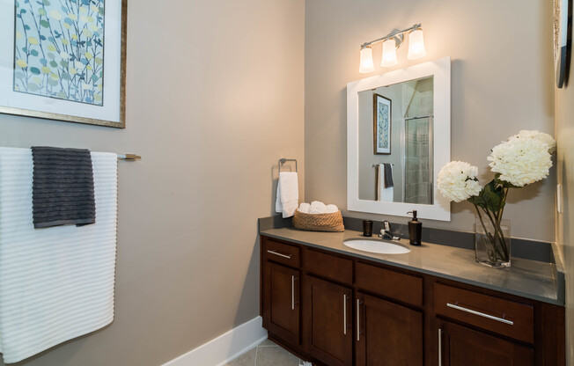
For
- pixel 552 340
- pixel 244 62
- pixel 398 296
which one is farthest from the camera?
pixel 244 62

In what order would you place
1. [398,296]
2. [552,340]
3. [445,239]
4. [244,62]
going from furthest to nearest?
1. [244,62]
2. [445,239]
3. [398,296]
4. [552,340]

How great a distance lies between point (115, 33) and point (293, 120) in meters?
1.37

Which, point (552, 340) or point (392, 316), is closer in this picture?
point (552, 340)

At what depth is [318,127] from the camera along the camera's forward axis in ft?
7.72

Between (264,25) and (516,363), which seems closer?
(516,363)

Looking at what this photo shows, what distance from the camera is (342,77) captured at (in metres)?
2.18

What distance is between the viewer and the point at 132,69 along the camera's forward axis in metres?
1.43

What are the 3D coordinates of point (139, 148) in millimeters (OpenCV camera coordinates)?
(-793, -187, 1456)

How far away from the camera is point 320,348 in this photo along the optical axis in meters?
1.67

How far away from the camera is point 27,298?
1067 millimetres

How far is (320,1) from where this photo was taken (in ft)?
7.59

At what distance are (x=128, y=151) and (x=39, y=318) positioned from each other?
2.61 feet

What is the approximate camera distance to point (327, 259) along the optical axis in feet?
5.31

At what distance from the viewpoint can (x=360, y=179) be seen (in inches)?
81.4

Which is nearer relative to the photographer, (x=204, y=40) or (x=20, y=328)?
(x=20, y=328)

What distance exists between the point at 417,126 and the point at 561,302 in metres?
1.15

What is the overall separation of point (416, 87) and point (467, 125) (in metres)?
0.39

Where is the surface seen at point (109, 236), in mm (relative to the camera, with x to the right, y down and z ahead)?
(-839, 252, 1281)

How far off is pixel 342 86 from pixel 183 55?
3.95 feet

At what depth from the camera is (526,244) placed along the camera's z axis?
1.38 meters

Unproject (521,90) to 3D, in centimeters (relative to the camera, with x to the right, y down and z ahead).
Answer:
(122, -48, 141)

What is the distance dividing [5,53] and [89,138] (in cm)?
41
